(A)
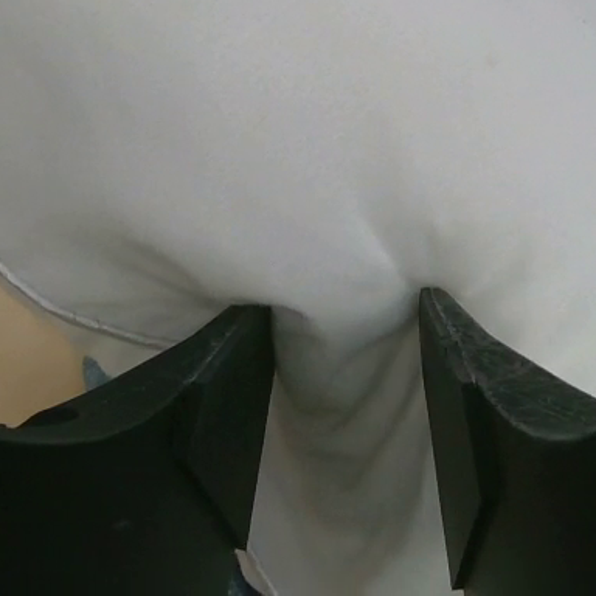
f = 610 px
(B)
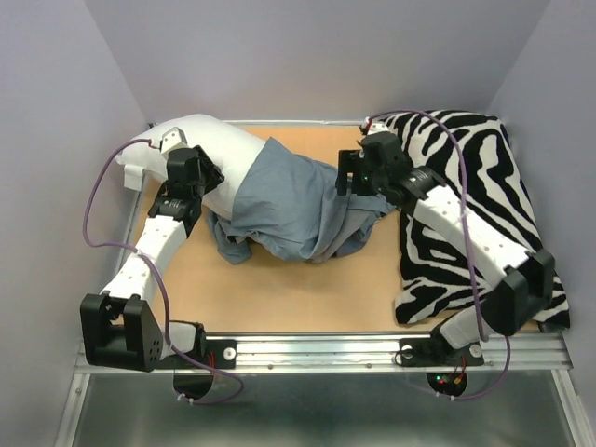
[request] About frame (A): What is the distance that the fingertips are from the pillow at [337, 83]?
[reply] 55 mm
